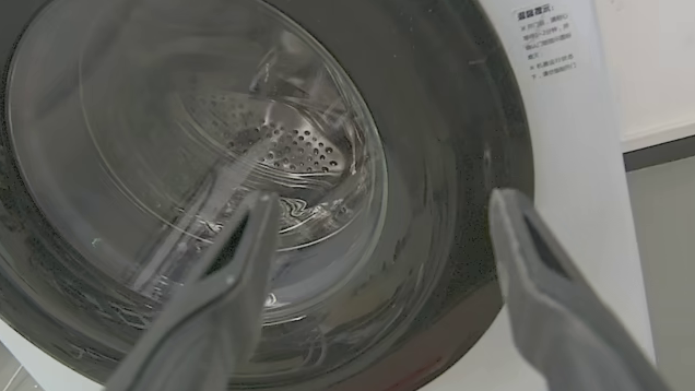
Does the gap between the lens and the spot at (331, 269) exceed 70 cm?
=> No.
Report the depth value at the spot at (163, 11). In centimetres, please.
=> 39.4 cm.
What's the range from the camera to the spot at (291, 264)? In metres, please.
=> 0.513 m.
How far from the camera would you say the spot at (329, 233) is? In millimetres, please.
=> 493 mm.
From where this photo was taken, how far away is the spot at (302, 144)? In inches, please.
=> 18.4 in.
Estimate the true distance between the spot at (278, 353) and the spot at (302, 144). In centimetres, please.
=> 19.1 cm.
